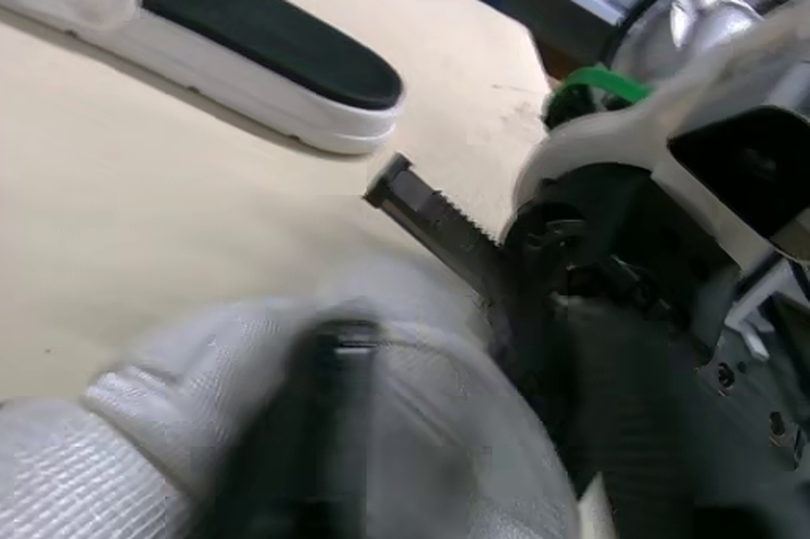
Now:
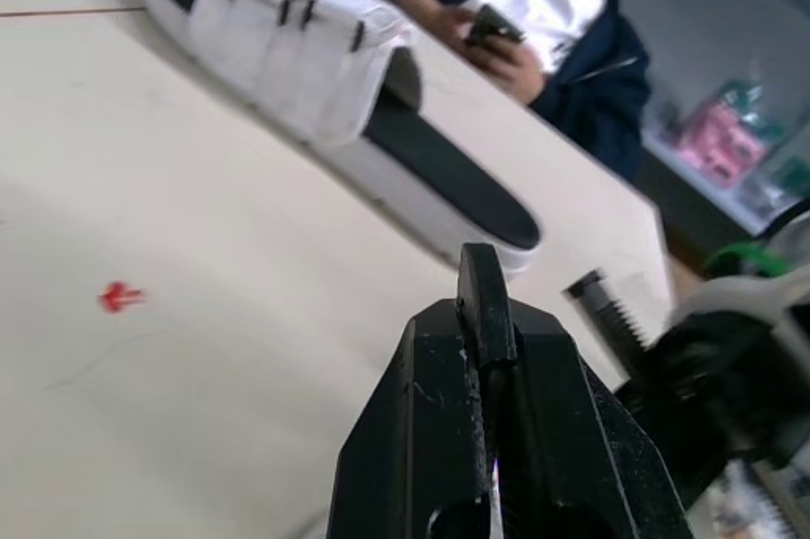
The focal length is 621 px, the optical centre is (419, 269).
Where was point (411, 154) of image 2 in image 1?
[217, 19]
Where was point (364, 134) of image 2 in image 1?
[144, 5]
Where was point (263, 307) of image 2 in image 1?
[42, 273]
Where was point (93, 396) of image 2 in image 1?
out of view
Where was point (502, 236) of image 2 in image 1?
[353, 100]
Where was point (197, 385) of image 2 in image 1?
out of view
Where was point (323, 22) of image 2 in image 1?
out of view
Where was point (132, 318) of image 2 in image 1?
out of view
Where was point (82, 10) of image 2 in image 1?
out of view
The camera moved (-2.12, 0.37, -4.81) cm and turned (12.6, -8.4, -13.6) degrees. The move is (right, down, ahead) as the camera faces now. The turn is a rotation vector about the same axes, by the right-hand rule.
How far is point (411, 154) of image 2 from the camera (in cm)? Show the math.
Match in image 1: (217, 19)
Lens distortion: small
Without the rotation = (217, 19) rotated by (-12.6, 8.4, 13.6) degrees = (365, 145)
Shift in x = 365 - 411 = -46 px
Pixels from centre = 365 - 419 = -54 px
Depth = (focal length * move right - pixels from centre * move ahead) / shift = (621 * (-2.12) - (-54) * (-4.81)) / (-46) = (-1316.52 - 259.74) / (-46) = -1576.26 / (-46) = 34.3 cm
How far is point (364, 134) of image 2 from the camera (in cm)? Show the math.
Match in image 1: (144, 5)
Lens distortion: small
Without the rotation = (144, 5) rotated by (-12.6, 8.4, 13.6) degrees = (307, 122)
Shift in x = 307 - 364 = -57 px
Pixels from centre = 307 - 419 = -112 px
Depth = (focal length * move right - pixels from centre * move ahead) / shift = (621 * (-2.12) - (-112) * (-4.81)) / (-57) = (-1316.52 - 538.72) / (-57) = -1855.24 / (-57) = 32.5 cm
